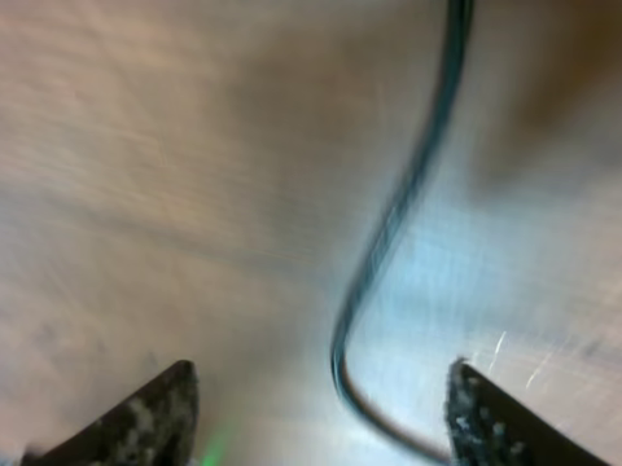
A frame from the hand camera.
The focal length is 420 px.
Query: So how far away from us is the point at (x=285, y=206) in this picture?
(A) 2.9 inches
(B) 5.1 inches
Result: (B) 5.1 inches
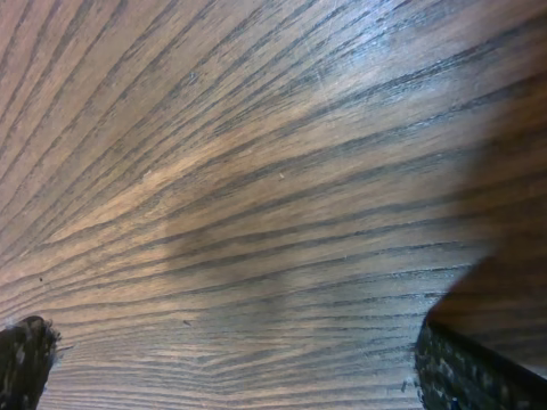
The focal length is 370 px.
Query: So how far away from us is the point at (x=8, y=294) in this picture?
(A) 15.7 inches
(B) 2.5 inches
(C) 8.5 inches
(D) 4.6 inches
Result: (C) 8.5 inches
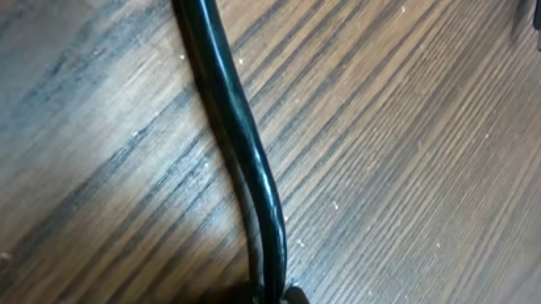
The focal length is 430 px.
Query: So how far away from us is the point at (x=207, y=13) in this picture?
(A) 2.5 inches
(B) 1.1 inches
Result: (A) 2.5 inches
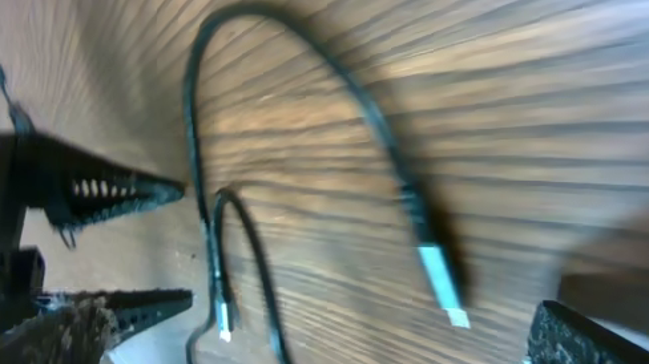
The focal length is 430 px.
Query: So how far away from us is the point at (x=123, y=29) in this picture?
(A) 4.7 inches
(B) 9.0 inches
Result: (B) 9.0 inches
